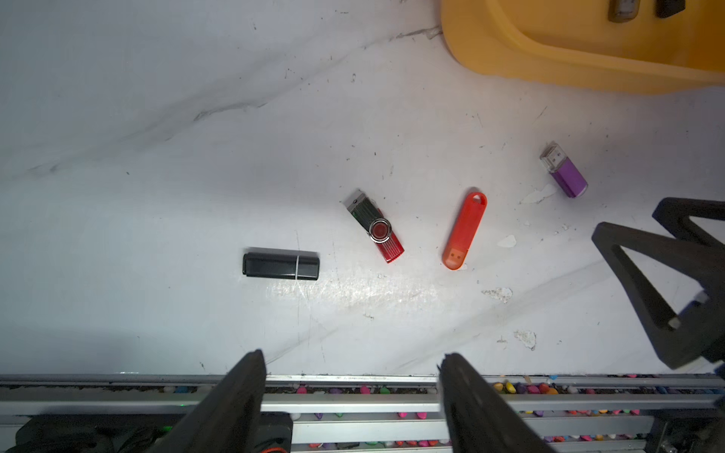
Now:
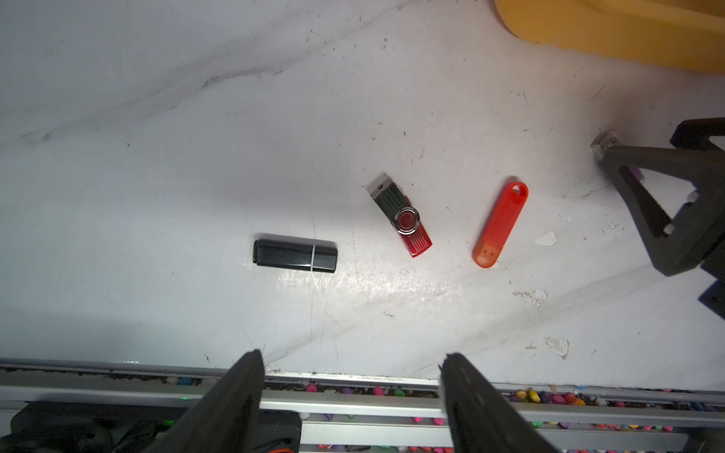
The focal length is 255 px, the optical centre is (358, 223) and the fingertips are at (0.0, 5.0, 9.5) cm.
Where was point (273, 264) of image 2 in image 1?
[261, 275]
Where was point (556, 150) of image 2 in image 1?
[510, 162]
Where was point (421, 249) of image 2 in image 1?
[394, 255]
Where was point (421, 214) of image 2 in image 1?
[393, 224]
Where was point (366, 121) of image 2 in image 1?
[340, 144]
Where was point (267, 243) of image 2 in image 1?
[256, 256]
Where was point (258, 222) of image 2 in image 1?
[246, 236]
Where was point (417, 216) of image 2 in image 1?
[389, 226]
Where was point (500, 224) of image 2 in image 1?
[464, 230]
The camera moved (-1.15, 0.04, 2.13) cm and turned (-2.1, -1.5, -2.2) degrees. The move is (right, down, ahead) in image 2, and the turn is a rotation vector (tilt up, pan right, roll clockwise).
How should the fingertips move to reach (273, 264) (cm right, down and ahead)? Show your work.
In image 1: (261, 275)
Lens distortion: small
Corrected for the turn = (261, 275) rotated by (2.1, 1.5, 2.2) degrees = (267, 261)
Disparity in x = 267 − 273 = -6 px, too small to triangulate
Depth by eye ≈ 17.3 cm
Right of the camera ≈ -5.8 cm
Down from the camera ≈ 2.6 cm
Offset = (right, down, depth) − fingertips = (-5.8, 2.6, 17.3) − (0.0, 5.0, 9.5) = (-5.8, -2.4, 7.8) cm
Would closing now pinch that exact spot? no
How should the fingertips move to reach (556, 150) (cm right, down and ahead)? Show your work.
In image 1: (510, 162)
Lens distortion: small
Corrected for the turn = (510, 162) rotated by (2.1, 1.5, 2.2) degrees = (523, 157)
Disparity in x = 523 − 556 = -33 px
Pixels from centre = 523 − 358 = 165 px
Depth = (focal length × move right − pixels from centre × move ahead) ÷ disparity = (255 × (-1.15) − 165 × 2.13) ÷ (-33) = (-293.25 − 351.45) ÷ (-33) = -644.7 ÷ (-33) = 19.5 cm
Right of the camera ≈ 15.2 cm
Down from the camera ≈ -5.3 cm
Offset = (right, down, depth) − fingertips = (15.2, -5.3, 19.5) − (0.0, 5.0, 9.5) = (15.2, -10.3, 10.0) cm
Would closing now pinch that exact spot? no
